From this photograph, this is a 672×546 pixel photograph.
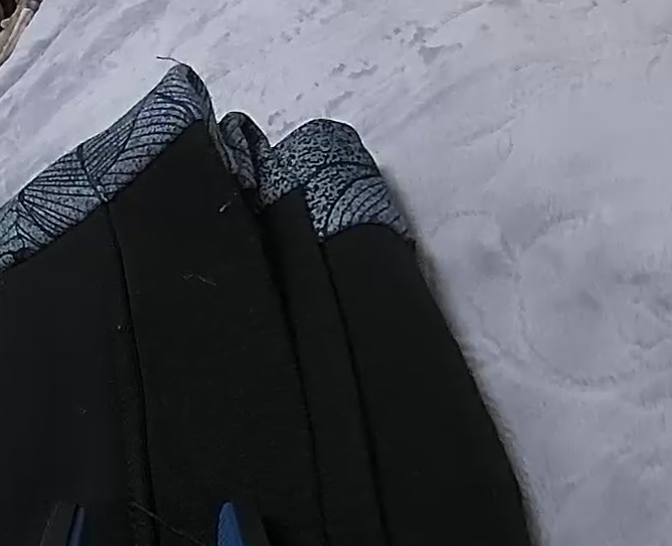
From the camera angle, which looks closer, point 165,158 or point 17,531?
point 17,531

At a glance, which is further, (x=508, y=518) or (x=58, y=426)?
(x=58, y=426)

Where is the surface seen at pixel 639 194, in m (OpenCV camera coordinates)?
(0.088, -0.024, 0.162)

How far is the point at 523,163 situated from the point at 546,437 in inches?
3.52

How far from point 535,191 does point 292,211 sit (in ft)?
0.24

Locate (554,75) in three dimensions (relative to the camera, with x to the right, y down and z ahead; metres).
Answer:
(0.083, -0.072, 0.209)

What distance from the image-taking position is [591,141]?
18.2 cm

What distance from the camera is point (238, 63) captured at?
339mm

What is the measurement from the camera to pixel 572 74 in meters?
0.21

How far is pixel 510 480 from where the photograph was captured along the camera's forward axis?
0.400ft

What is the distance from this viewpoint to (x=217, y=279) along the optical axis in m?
0.16

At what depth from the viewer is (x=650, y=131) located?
174 mm

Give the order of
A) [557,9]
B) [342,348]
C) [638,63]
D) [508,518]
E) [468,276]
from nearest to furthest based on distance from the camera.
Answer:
[508,518]
[342,348]
[468,276]
[638,63]
[557,9]

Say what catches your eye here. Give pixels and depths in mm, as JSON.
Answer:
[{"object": "pants", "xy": [165, 332], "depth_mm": 149}]

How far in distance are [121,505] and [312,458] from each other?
0.04 m

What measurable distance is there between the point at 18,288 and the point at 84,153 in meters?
0.05

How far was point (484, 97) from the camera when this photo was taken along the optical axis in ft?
0.71

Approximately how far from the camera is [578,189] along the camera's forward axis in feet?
0.56
